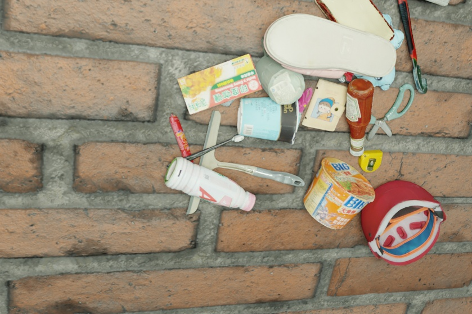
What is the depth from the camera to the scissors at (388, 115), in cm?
122.9
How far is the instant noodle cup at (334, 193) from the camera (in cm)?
122.0
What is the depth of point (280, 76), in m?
1.023
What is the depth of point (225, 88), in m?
1.038
